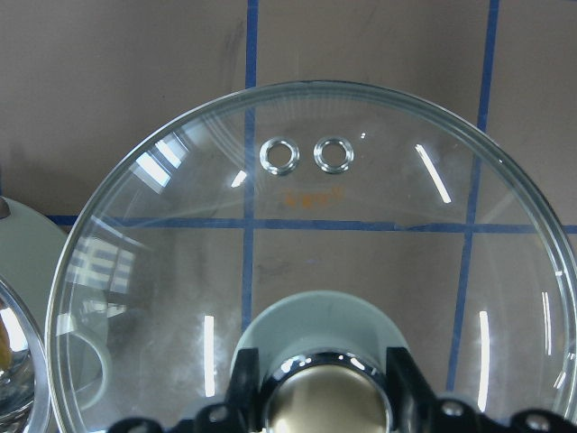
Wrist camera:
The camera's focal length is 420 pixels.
The image puts the spot at pixel [174, 179] at a depth of 20.4 centimetres.
Relative to the camera, the spot at pixel [246, 320] sits at a depth of 43.9 centimetres.
The camera sees the spot at pixel [134, 253] at a depth of 21.0 centimetres.
Of the spot at pixel [41, 394] and the spot at pixel [41, 178], the camera is closer to the spot at pixel [41, 394].
As the crow flies, the spot at pixel [41, 394] to the spot at pixel [41, 178] is 20.0 centimetres.
The estimated depth of the spot at pixel [209, 224] from the camera is 40.9 centimetres.
The direct distance between the spot at pixel [209, 224] and the spot at pixel [174, 179] works out to 20.8 centimetres.
